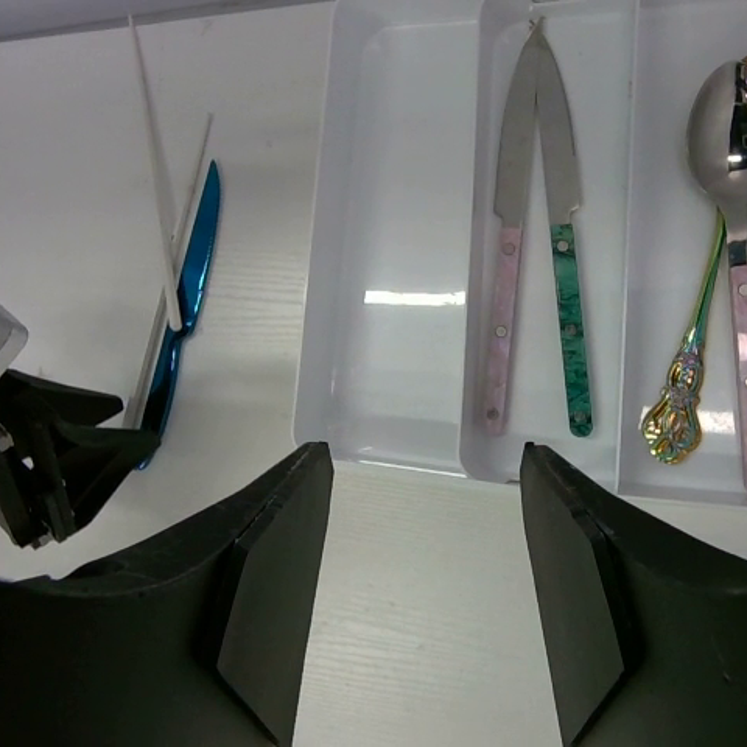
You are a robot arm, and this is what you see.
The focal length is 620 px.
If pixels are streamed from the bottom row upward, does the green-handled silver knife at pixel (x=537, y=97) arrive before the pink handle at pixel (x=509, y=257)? no
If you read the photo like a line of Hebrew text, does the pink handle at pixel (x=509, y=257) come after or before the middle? before
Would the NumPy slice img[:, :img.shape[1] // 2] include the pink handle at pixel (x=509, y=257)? no
